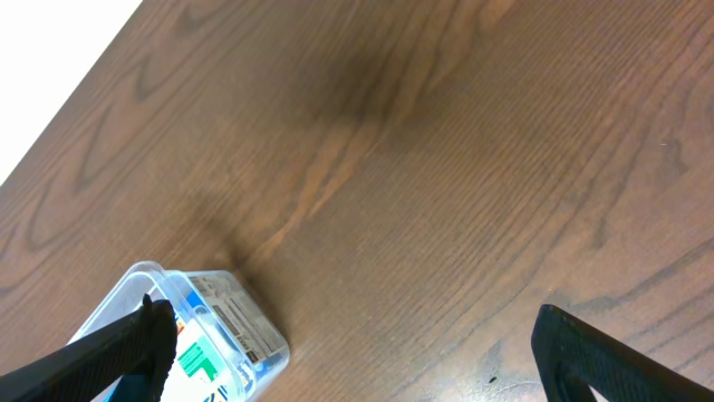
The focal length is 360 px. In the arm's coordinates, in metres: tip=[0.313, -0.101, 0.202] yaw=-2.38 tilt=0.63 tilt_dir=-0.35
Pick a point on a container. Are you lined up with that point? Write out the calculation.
Container: at (231, 346)
Spot straight below the gripper: (436, 275)
Offset right in the image ≈ -0.149 m
Offset up in the image ≈ -0.053 m
Image right, in the arm's axes = (cos(yaw), sin(yaw)) = (cos(-2.38), sin(-2.38)) = (-0.724, -0.690)
Image up, in the arm's axes = (-sin(yaw), cos(yaw)) = (0.690, -0.724)
Move = offset right * image right + offset up * image up = -0.149 * (-0.724, -0.690) + (-0.053) * (0.690, -0.724) = (0.071, 0.141) m
Target = tip + move = (0.313, -0.101) + (0.071, 0.141) = (0.384, 0.040) m
Length of the move = sqrt(0.071^2 + 0.141^2) = 0.158 m
Lined up (within 0.02 m)? 0.158 >= 0.02, so no
